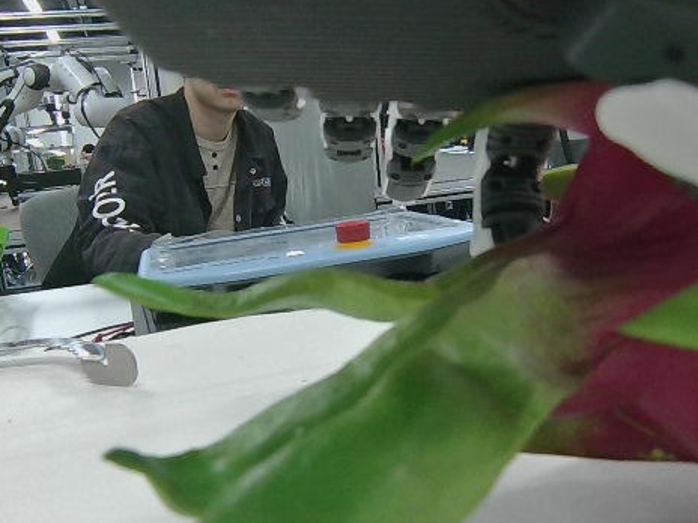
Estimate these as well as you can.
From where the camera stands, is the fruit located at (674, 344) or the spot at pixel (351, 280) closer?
The fruit located at (674, 344), I think.
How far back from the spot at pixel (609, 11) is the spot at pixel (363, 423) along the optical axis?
Looks like 4.5 centimetres.
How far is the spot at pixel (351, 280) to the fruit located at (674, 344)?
I get 6.7 centimetres.
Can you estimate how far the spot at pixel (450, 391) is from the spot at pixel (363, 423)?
1.5 centimetres or so.
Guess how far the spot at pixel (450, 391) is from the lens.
Depth: 11.6 centimetres.
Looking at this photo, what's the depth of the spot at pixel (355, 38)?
About 8.5 centimetres from the camera.
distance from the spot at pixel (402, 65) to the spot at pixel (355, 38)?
Somewhere around 0.8 centimetres.
